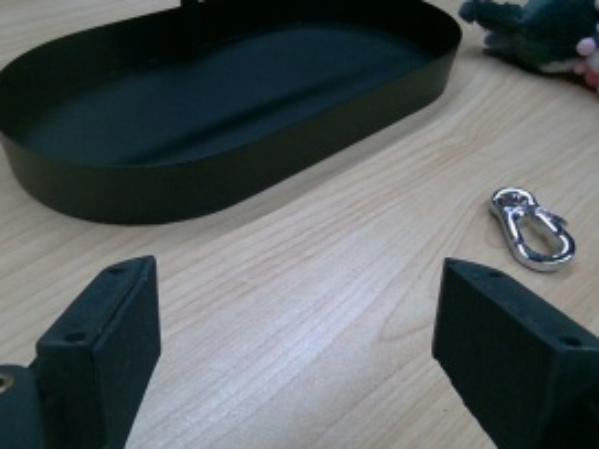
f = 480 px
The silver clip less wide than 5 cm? Yes
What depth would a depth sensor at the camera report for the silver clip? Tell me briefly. About 21.3 cm from the camera.
